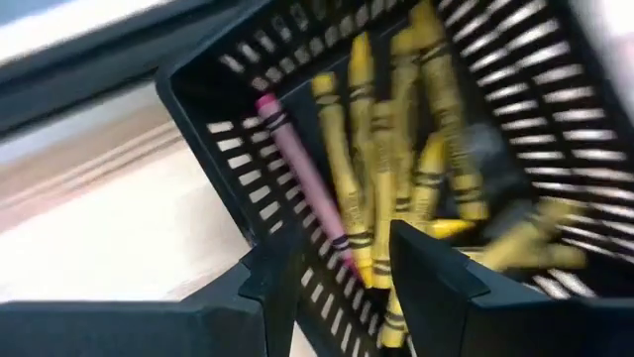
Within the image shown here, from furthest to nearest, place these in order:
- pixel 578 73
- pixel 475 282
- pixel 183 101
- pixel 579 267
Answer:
pixel 579 267 → pixel 578 73 → pixel 183 101 → pixel 475 282

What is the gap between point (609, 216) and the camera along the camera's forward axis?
0.442ft

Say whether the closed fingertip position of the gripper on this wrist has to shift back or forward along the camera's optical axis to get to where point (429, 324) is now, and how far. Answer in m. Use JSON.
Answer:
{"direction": "back", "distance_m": 0.035}

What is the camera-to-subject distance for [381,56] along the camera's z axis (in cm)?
15.3

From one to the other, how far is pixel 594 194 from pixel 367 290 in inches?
4.27

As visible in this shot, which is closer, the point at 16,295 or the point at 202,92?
the point at 202,92

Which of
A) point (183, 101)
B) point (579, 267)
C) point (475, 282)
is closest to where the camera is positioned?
point (475, 282)

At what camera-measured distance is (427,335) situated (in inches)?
2.98

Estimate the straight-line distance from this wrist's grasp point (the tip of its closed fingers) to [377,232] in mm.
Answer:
43

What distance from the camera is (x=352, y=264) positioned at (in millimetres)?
153

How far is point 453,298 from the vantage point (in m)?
0.06

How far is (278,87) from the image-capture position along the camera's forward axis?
146 millimetres

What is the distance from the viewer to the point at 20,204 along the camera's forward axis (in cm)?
13.6

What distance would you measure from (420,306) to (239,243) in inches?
3.61

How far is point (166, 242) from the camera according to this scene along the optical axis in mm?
143

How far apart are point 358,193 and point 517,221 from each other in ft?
0.26

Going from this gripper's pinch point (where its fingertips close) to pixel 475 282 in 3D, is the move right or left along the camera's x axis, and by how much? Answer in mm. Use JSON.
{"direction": "right", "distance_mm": 21}

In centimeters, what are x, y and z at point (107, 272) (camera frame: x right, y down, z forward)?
(-9.4, 4.0, 14.0)

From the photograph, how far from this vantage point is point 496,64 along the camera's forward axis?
0.486 feet

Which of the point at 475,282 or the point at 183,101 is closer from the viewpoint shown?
the point at 475,282

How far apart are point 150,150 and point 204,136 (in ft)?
0.18

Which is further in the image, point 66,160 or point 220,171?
point 66,160

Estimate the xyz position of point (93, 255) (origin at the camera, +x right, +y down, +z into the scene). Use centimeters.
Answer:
(-9.9, 3.3, 14.0)

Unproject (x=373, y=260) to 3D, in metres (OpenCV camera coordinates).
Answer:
(0.025, 0.037, 0.148)

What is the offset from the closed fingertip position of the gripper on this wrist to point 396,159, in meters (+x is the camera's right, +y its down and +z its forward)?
(0.026, -0.029, 0.041)

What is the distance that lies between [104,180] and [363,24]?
0.437 ft

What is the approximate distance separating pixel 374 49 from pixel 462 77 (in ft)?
0.15
